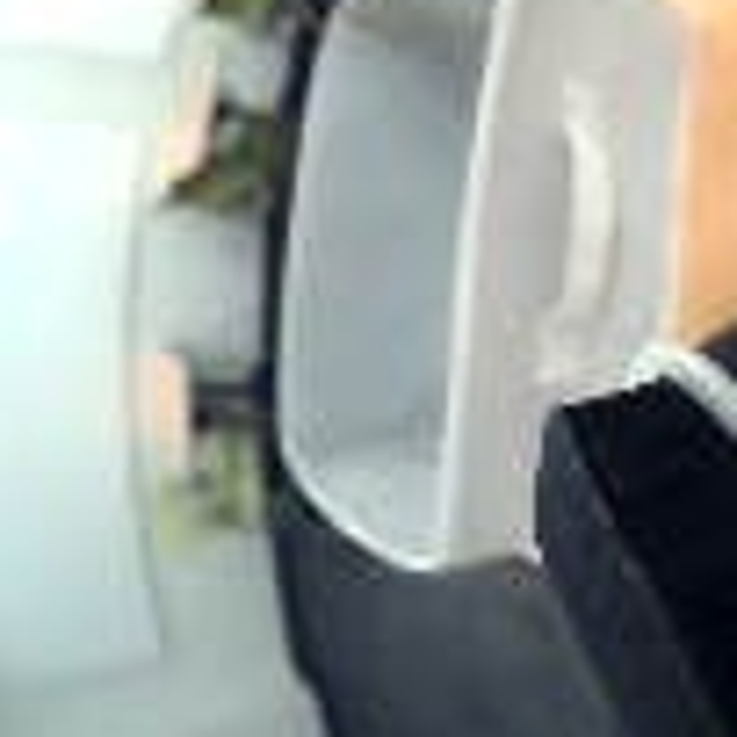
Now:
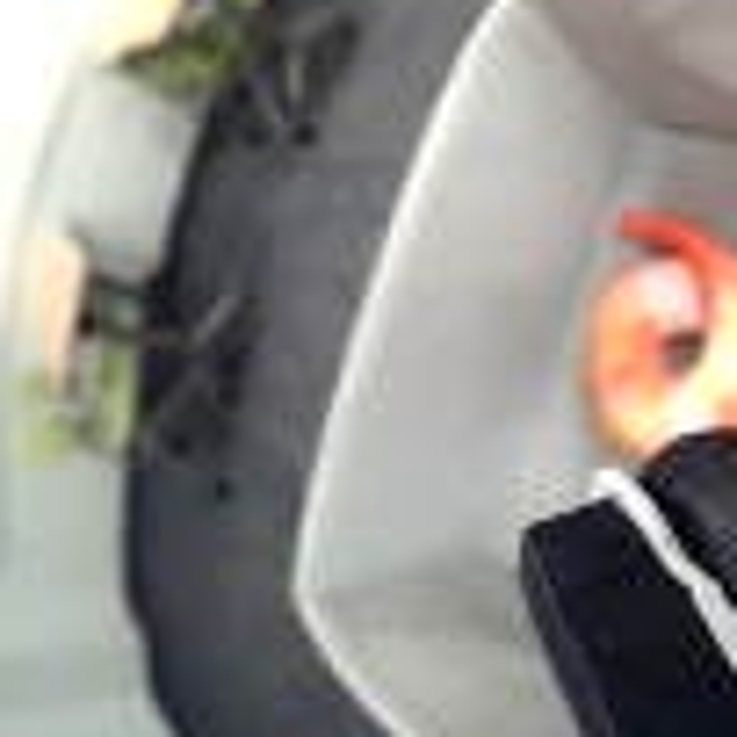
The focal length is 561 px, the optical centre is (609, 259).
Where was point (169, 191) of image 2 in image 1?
[251, 293]
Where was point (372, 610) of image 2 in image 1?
[323, 454]
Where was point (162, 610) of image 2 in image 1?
[328, 665]
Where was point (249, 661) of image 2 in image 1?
[404, 690]
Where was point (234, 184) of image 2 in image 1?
hidden
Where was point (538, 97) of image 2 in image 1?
[364, 84]
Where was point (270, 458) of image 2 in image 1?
hidden
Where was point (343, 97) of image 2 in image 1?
hidden
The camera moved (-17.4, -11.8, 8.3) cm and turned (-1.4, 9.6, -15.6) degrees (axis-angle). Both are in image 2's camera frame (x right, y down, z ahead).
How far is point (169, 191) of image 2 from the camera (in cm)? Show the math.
Match in image 1: (251, 293)
Lens distortion: too large to triangulate
Estimated depth ≈ 195.4 cm
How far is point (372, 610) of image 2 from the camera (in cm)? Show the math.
Match in image 1: (323, 454)
Lens distortion: too large to triangulate
Estimated depth ≈ 24.6 cm
